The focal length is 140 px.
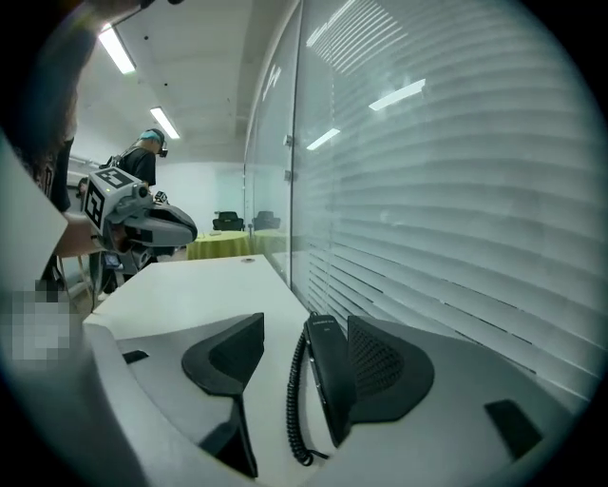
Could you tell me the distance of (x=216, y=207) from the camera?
3.529 metres

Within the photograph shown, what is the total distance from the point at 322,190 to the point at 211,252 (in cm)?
148.9

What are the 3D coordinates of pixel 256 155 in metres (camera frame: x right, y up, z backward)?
(-0.467, 0.835, -1.205)

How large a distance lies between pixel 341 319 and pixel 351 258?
125 mm

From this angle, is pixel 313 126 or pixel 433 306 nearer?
pixel 433 306

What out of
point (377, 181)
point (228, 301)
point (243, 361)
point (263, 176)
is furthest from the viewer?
point (263, 176)

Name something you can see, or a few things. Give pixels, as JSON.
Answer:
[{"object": "telephone", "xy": [327, 380]}]

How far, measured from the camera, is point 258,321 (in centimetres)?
8.3

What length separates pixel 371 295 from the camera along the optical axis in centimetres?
19.0

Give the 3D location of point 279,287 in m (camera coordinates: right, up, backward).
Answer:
(-0.077, -0.136, -0.423)

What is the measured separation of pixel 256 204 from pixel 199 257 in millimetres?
844

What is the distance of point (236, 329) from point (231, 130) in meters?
4.986

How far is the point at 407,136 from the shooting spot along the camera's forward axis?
0.389 ft

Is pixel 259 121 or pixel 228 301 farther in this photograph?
pixel 259 121

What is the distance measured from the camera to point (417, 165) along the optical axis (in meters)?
0.117

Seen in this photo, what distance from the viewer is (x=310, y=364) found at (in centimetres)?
18.4

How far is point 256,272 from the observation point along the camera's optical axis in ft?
1.748

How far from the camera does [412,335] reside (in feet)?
0.163
